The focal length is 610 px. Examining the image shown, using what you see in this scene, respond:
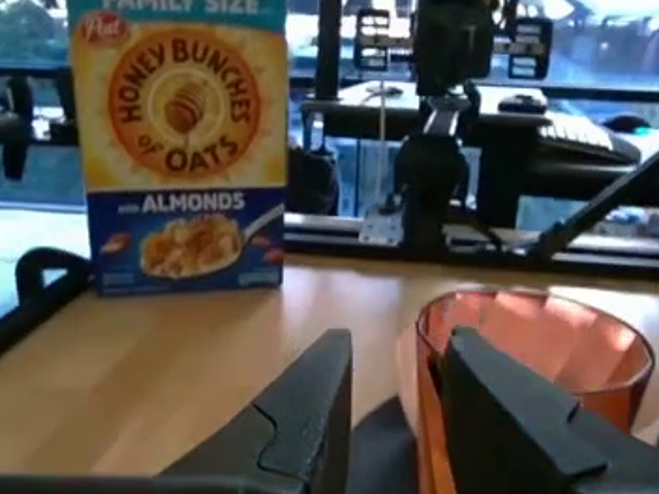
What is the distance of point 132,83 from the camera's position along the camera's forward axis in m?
0.57

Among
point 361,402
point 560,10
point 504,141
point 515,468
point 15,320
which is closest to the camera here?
point 515,468

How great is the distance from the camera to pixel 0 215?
141.96 inches

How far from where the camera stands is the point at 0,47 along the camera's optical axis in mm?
3427

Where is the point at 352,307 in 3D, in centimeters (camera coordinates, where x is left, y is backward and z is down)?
(-2.3, -62.6, 6.2)

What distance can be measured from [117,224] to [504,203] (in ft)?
2.25

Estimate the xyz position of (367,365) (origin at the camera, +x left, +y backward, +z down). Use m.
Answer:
(-0.032, -0.516, 0.100)

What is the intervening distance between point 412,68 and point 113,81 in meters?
0.28

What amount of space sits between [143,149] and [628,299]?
21.12 inches

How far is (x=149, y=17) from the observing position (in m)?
0.55

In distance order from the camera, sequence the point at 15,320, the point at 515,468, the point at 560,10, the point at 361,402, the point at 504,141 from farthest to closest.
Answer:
the point at 560,10 → the point at 504,141 → the point at 15,320 → the point at 361,402 → the point at 515,468

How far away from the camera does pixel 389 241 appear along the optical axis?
76.6 cm

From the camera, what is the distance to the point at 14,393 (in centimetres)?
46.2

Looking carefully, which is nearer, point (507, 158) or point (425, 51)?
point (425, 51)

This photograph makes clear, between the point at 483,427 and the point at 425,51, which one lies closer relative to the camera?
the point at 483,427

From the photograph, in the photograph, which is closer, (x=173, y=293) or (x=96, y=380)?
(x=96, y=380)

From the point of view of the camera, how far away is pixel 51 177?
3553mm

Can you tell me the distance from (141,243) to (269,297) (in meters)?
0.14

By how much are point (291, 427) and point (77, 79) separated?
0.56 meters

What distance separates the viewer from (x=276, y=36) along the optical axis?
0.58 m

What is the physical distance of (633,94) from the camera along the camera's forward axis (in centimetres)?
316.6

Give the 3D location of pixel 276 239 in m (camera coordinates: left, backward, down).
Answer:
(0.056, -0.651, -0.008)

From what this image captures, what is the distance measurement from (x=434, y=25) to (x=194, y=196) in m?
0.28
